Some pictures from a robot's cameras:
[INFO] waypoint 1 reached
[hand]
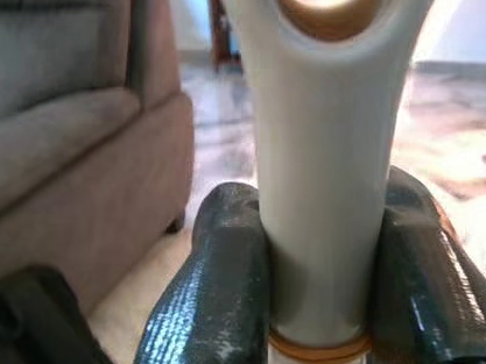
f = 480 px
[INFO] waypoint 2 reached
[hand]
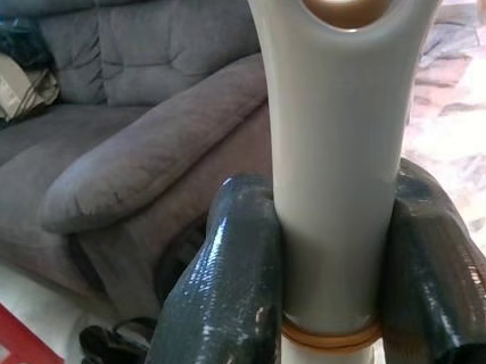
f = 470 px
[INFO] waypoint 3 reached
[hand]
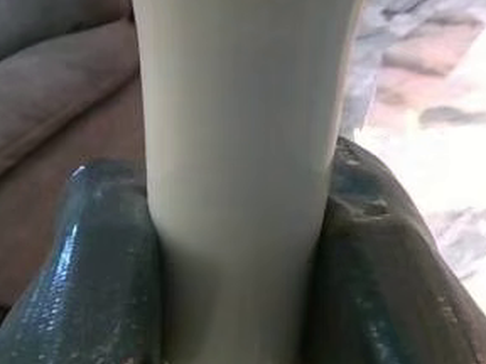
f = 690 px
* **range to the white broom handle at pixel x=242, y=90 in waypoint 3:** 7cm
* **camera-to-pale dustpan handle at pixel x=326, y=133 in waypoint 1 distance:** 7cm
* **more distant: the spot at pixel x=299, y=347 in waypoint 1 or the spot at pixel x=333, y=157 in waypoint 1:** the spot at pixel x=299, y=347 in waypoint 1
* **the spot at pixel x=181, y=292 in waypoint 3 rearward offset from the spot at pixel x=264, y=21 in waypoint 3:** 2cm
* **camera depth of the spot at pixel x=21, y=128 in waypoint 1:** 94cm
